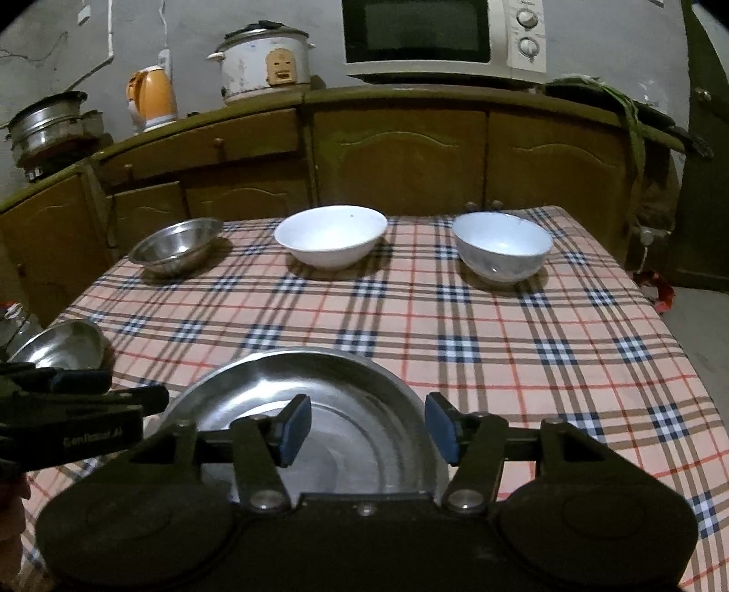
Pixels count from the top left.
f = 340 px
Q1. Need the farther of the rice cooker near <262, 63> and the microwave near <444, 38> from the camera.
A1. the rice cooker

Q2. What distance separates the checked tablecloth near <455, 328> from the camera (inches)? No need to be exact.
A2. 13 inches

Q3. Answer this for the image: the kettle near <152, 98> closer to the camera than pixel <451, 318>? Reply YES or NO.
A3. NO

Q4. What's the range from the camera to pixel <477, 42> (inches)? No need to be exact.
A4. 21 inches

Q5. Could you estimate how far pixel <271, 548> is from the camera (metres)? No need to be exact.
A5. 0.04 metres

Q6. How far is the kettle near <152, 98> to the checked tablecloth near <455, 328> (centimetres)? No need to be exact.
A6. 110 centimetres

